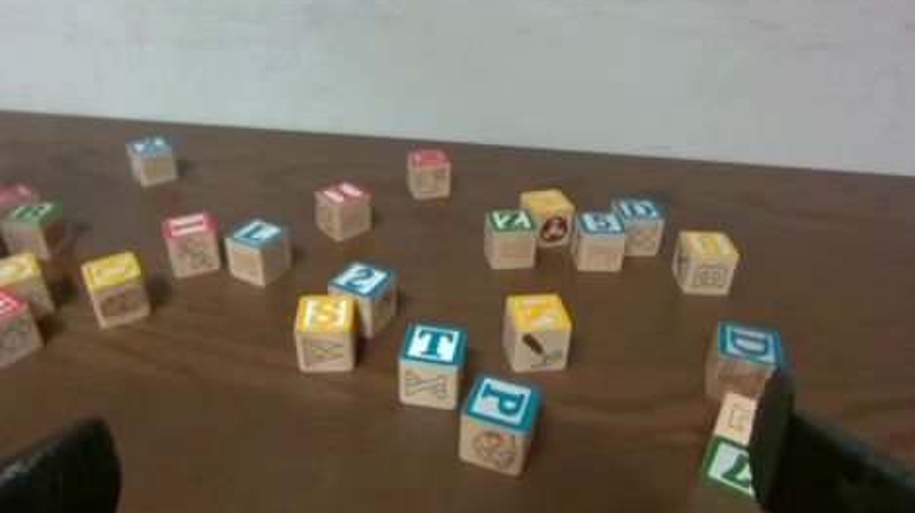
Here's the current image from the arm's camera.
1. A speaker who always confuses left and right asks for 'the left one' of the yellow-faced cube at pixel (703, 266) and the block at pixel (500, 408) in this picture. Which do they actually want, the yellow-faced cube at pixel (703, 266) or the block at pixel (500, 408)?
The yellow-faced cube
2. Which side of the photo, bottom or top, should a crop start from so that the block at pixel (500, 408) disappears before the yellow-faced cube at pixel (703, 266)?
Bottom
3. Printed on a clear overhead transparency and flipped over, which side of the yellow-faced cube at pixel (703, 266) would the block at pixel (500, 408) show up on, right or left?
Right
